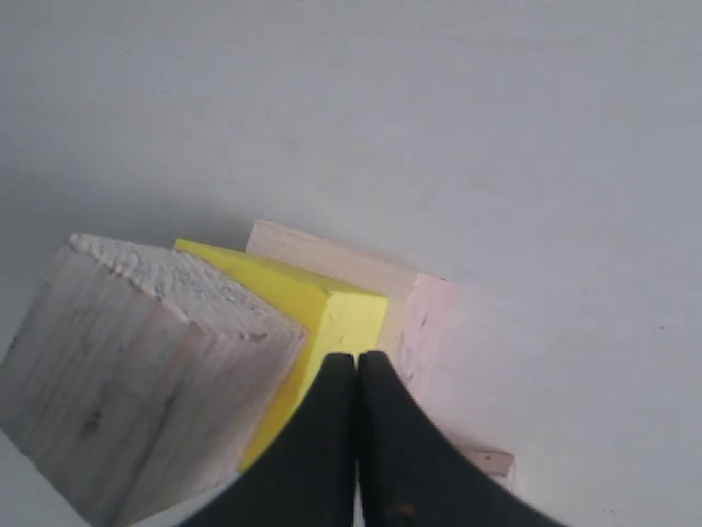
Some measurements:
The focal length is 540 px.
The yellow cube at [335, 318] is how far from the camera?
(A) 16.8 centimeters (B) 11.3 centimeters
A
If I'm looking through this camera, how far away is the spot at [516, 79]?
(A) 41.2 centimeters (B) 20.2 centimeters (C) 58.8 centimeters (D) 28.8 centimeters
D
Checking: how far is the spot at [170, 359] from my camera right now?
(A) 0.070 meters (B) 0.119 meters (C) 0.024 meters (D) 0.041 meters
B
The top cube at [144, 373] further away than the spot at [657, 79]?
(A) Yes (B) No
B
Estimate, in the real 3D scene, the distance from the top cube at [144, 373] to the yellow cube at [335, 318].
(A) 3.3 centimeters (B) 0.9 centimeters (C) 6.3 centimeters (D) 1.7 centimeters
C
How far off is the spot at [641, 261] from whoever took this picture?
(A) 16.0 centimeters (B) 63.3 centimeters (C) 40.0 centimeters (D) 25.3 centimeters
D
